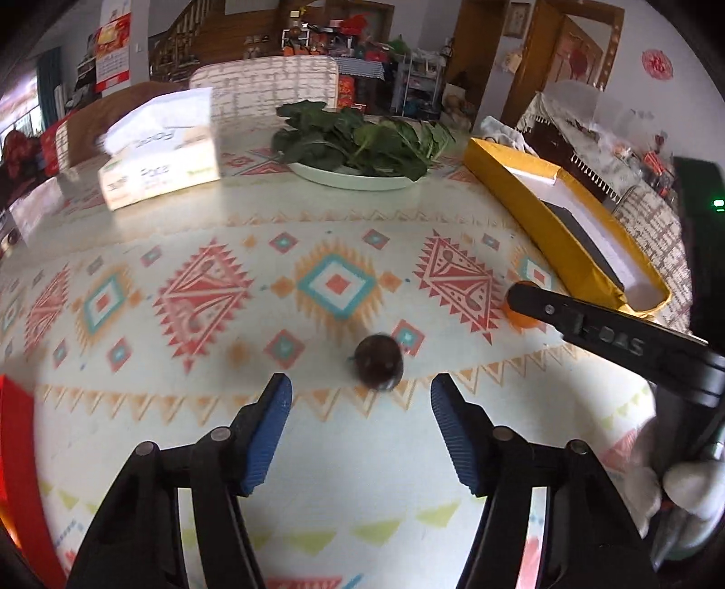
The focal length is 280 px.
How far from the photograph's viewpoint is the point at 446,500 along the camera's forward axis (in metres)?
0.108

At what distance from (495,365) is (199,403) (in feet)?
0.572

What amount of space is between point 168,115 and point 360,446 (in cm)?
34.4

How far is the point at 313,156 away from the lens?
240mm

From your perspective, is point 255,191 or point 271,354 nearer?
point 271,354

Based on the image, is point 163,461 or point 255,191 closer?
point 163,461

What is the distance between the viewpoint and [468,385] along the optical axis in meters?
0.149

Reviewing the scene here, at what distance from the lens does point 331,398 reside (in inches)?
5.37

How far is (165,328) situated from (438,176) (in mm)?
331

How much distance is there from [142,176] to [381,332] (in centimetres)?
28.1

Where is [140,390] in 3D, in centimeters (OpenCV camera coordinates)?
(-12.7, 4.9, 11.7)

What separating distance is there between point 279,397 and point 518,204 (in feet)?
1.012

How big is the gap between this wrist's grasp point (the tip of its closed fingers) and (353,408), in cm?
1.8

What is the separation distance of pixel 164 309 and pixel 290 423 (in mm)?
114

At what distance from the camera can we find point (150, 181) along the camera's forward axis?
20.6 centimetres

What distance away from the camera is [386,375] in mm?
128

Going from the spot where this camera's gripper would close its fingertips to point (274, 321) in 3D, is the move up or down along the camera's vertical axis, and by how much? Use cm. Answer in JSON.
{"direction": "up", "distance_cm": 2.5}

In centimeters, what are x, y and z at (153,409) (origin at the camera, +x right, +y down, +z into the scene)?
(-11.4, 5.7, 11.3)

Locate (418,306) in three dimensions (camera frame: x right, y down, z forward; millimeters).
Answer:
(38, 1, 181)

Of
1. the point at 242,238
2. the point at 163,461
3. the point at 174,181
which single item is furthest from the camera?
the point at 174,181

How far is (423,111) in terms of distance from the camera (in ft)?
9.545

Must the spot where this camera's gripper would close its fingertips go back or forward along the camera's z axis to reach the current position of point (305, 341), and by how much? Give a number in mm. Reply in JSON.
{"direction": "forward", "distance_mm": 23}

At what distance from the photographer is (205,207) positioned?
222mm

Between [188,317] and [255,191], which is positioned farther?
[255,191]

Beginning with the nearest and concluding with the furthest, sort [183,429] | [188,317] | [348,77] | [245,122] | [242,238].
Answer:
[183,429], [188,317], [242,238], [245,122], [348,77]

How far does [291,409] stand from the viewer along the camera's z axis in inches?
5.10

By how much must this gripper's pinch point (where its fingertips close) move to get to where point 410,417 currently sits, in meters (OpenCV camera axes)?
(0.026, 0.023, 0.004)
